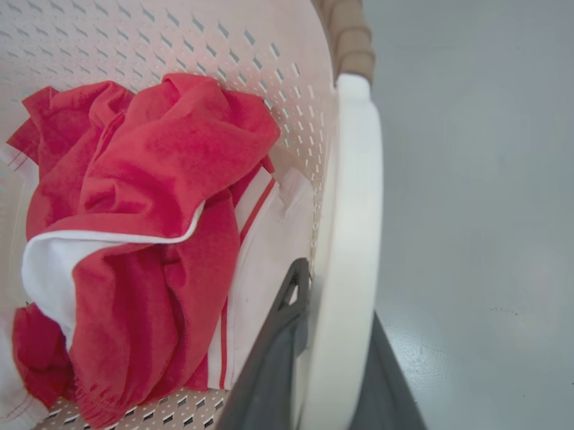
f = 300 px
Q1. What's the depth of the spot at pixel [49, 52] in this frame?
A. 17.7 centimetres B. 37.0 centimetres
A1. A

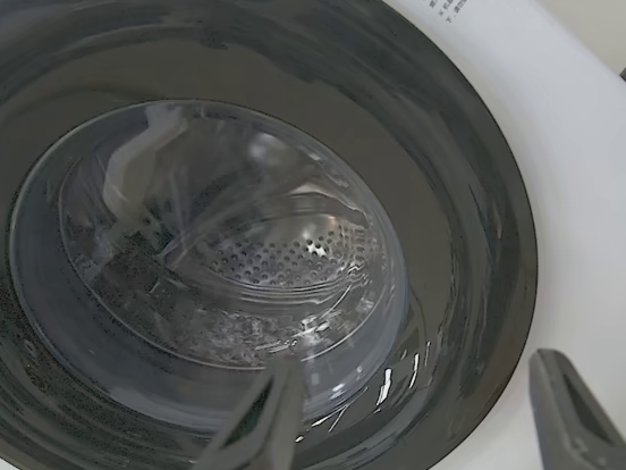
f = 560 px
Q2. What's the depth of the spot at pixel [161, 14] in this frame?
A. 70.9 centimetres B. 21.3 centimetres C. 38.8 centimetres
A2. C

